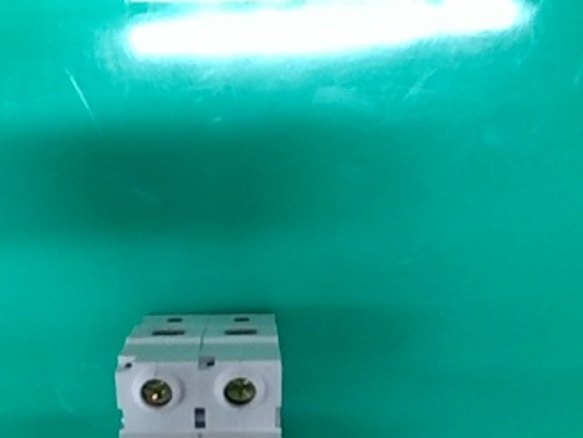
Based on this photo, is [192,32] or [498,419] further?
[498,419]

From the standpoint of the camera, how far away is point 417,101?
17.9 cm

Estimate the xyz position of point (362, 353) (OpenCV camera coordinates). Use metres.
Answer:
(0.019, 0.037, 0.189)

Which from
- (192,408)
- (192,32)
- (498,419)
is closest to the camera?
(192,408)

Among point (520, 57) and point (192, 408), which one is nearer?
point (192, 408)

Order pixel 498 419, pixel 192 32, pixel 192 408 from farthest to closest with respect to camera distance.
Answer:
pixel 498 419 → pixel 192 32 → pixel 192 408

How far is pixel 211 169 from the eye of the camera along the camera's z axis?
0.587ft

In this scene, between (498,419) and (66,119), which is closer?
(66,119)

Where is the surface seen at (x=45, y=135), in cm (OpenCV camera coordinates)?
(-6.4, -2.2, 17.5)

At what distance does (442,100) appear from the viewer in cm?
17.9

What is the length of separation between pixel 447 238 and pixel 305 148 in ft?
0.15

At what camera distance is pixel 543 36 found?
17.8 centimetres

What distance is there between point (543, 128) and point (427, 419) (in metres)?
0.09

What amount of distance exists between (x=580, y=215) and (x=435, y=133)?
4.5cm

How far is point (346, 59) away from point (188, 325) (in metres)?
0.08

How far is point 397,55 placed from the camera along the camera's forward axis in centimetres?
17.7

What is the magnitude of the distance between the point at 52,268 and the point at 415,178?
100mm

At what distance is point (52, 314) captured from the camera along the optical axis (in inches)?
7.20

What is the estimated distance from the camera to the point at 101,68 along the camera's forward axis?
173 millimetres

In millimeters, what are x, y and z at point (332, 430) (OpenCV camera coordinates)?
(11, 60, 193)

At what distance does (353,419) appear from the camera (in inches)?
7.57

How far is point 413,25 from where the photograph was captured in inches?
6.93

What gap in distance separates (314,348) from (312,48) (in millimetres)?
79
